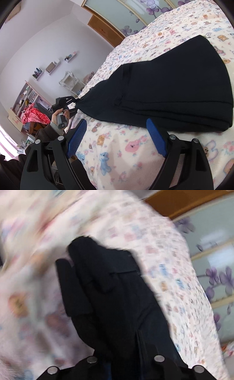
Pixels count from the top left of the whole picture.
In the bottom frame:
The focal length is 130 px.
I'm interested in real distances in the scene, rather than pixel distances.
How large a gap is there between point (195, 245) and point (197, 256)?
17.4cm

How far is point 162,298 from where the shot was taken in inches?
13.09

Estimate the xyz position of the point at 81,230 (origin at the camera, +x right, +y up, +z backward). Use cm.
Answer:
(-5.7, 8.8, -18.9)

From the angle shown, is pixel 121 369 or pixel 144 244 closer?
pixel 121 369

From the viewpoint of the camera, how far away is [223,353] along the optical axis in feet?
4.406

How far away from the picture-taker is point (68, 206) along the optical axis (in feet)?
0.589

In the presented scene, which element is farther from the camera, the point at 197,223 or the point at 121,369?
the point at 197,223

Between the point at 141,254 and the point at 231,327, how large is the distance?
2.325 m

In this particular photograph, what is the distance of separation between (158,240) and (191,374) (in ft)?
1.591

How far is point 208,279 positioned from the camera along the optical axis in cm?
171.7

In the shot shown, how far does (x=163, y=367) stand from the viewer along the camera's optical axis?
6.2cm

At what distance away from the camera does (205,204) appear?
1.497m

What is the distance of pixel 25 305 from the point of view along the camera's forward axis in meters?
0.095

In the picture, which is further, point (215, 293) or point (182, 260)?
point (215, 293)

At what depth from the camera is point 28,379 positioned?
67 mm

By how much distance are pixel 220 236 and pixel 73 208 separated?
86.91 inches

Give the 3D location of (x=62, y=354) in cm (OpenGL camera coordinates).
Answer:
(-5.4, -6.5, -10.6)

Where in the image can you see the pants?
(116,295)
